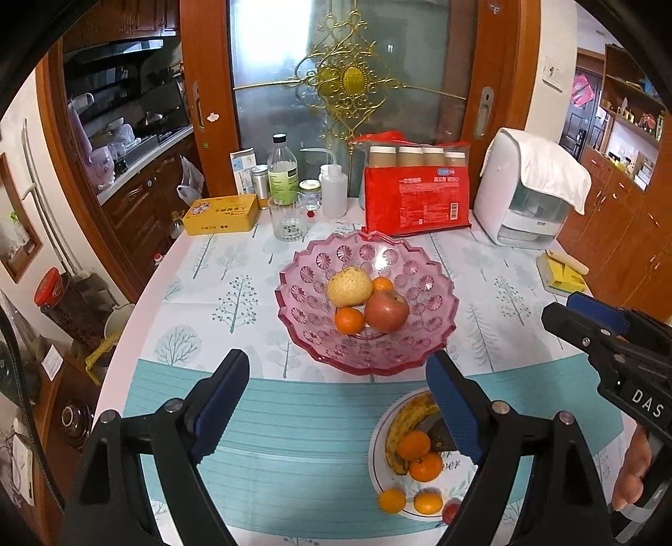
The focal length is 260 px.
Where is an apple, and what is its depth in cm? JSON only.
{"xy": [386, 311], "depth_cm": 37.3}
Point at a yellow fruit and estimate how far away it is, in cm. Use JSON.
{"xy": [390, 501], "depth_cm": 21.7}
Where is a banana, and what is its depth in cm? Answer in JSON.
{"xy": [421, 406], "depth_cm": 29.4}
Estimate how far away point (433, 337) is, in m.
0.339
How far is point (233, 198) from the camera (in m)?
0.606
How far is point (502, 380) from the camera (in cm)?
34.2
